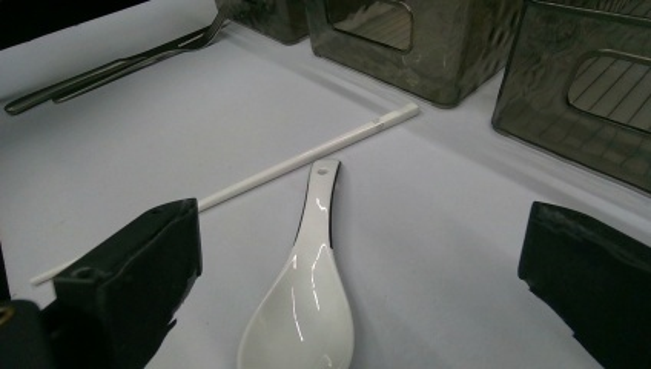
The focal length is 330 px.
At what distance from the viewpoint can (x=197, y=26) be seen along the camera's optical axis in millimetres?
395

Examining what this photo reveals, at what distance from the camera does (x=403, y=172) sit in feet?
0.636

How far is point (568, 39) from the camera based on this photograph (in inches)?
5.96

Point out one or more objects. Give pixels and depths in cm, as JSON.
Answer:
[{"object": "white ceramic soup spoon", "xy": [307, 295], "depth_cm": 14.2}]

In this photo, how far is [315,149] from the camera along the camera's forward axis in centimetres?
21.7

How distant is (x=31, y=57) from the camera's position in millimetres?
401

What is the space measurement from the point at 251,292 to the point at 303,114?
13.7cm

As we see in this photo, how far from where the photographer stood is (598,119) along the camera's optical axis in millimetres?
161

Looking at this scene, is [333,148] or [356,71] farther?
[356,71]

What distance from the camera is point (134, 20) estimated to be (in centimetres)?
44.2

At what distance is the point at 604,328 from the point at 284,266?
113 mm

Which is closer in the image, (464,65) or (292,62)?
(464,65)

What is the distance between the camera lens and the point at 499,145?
19.7cm

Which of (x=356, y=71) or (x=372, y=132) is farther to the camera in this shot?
(x=356, y=71)

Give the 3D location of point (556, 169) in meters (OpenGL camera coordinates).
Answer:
(0.125, 0.008, -0.179)

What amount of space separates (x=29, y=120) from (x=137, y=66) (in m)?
0.106

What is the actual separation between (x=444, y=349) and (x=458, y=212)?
0.068m

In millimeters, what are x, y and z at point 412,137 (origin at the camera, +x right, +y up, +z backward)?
(55, 30, -213)
